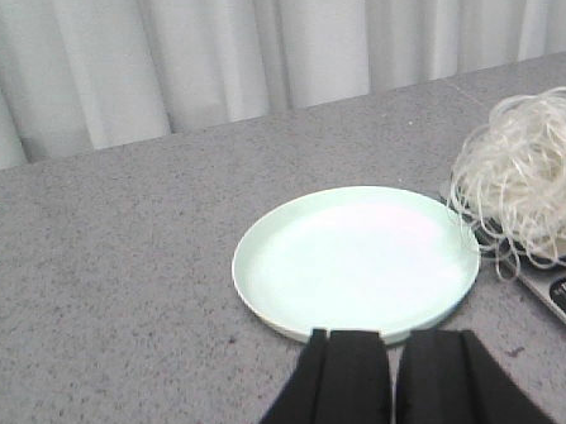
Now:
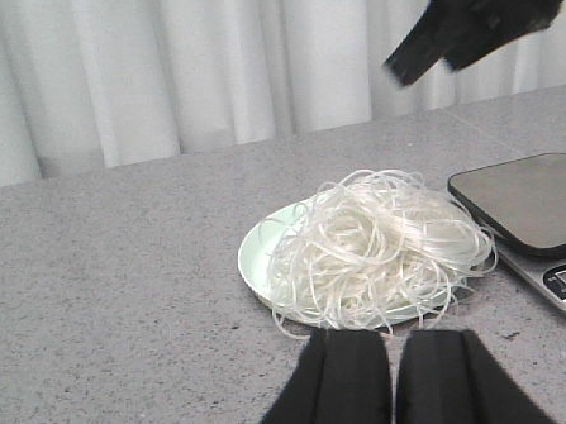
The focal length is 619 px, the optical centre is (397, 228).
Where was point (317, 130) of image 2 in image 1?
[313, 106]
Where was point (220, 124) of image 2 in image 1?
[212, 100]
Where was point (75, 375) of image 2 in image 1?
[69, 396]
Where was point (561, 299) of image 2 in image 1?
out of view
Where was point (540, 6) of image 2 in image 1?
moved
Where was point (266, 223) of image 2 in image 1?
[262, 221]
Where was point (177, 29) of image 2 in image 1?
[163, 2]
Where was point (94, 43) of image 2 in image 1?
[75, 21]
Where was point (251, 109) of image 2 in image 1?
[244, 85]
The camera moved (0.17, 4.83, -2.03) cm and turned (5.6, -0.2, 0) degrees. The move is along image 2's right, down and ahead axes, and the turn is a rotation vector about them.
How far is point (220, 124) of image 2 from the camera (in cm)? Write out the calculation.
Same point in image 1: (212, 100)
Lens distortion: small
Without the rotation = (212, 100) rotated by (-5.6, 0.2, 0) degrees = (217, 162)
Shift in y = 162 − 124 = 38 px
Pixels from centre = 162 − 228 = -66 px
Depth = (focal length × move down − pixels from centre × move ahead) ÷ shift = (619 × 4.83 − (-66) × (-2.03)) ÷ 38 = (2989.77 − 133.98) ÷ 38 = 2855.79 ÷ 38 = 75.2 cm
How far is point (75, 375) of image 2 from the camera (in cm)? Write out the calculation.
Same point in image 1: (69, 396)
Lens distortion: small
Without the rotation = (69, 396) rotated by (-5.6, 0.2, 0) degrees = (61, 463)
Shift in y = 463 − 375 = 88 px
Pixels from centre = 463 − 228 = 235 px
Depth = (focal length × move down − pixels from centre × move ahead) ÷ shift = (619 × 4.83 − 235 × (-2.03)) ÷ 88 = (2989.77 − (-477.05)) ÷ 88 = 3466.82 ÷ 88 = 39.4 cm
